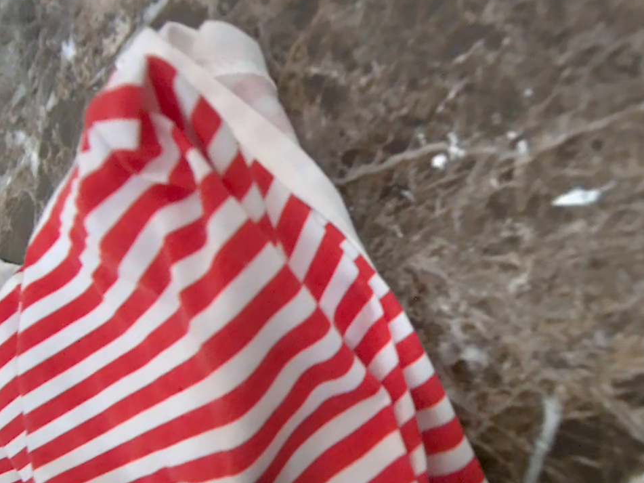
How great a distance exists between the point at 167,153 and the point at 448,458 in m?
0.081

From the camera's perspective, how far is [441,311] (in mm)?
96

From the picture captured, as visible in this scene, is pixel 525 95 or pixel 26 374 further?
pixel 26 374

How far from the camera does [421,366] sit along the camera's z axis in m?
0.093

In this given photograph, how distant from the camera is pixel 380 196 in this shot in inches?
4.05

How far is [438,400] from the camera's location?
0.092m

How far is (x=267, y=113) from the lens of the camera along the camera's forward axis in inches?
4.22

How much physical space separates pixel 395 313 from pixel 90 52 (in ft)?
0.435

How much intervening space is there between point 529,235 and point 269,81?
0.225 feet

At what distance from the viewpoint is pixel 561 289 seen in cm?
8.1

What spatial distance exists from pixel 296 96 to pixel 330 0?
0.071 feet

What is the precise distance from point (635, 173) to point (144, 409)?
0.368ft

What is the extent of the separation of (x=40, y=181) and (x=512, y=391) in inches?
7.03

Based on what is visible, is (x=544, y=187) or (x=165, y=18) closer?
(x=544, y=187)

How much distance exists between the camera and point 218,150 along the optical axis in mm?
91

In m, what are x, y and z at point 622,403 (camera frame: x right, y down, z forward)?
(0.056, 0.028, 0.076)

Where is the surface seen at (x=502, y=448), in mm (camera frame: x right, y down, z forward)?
(38, 41, 91)

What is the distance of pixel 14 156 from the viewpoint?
196 millimetres

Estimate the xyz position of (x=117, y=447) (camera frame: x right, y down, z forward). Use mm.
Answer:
(-48, 46, 115)

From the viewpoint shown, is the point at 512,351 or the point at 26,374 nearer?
the point at 512,351

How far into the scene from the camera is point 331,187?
0.330 ft
